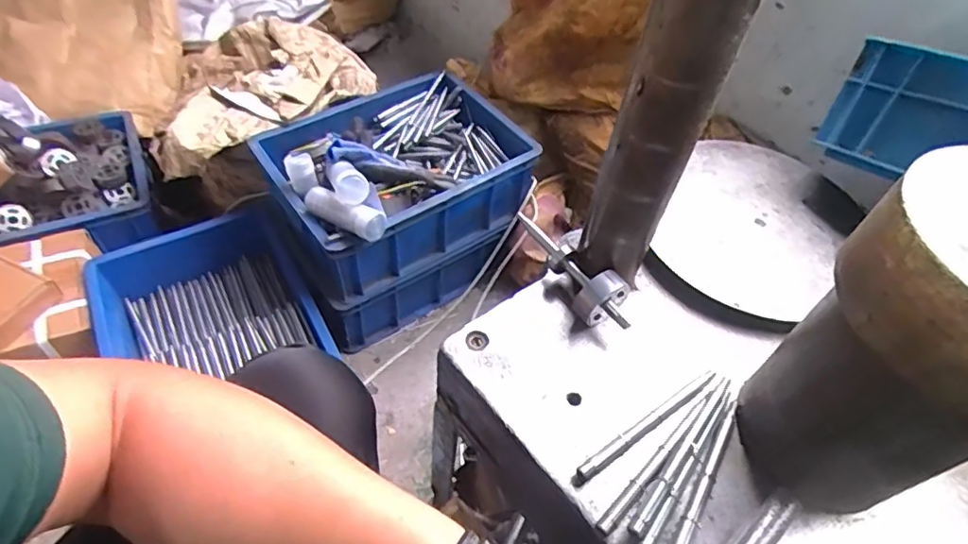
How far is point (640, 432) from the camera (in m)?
0.476
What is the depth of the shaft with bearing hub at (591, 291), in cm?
55.1
